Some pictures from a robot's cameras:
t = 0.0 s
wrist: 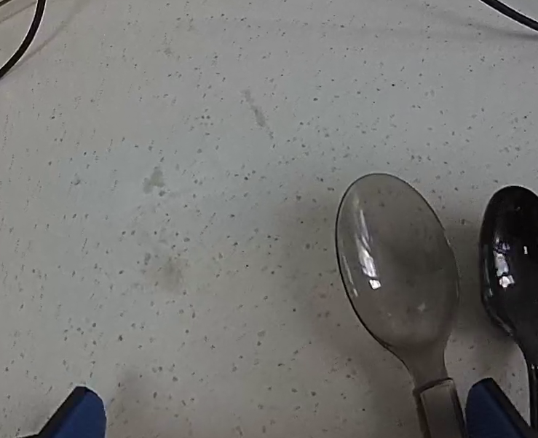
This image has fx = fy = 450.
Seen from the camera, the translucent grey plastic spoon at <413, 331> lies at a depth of 111 mm.
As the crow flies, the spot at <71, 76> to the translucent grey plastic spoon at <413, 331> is 170 mm.
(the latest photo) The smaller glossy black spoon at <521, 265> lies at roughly 109 mm from the camera.
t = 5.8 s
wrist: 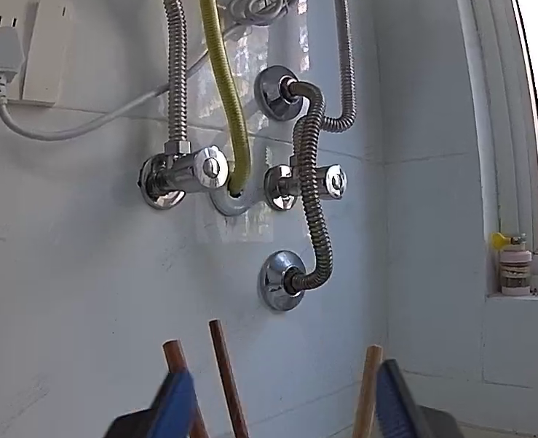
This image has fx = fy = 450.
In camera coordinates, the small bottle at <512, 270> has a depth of 519 mm.
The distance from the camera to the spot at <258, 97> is 470 mm.
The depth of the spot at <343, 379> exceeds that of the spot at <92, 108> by 209 mm.
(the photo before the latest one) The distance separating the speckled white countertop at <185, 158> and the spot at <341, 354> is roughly 82 mm.
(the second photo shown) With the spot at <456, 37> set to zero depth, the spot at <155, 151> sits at -176 mm.
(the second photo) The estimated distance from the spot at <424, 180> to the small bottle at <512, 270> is 173 mm.
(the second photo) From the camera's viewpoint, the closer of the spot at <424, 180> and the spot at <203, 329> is the spot at <203, 329>.
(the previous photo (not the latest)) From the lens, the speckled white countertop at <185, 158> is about 151 mm away.
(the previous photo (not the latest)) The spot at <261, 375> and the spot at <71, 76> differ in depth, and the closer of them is the spot at <261, 375>.
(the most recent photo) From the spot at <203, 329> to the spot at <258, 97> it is 246 mm.
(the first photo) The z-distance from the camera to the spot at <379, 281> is 115 mm.
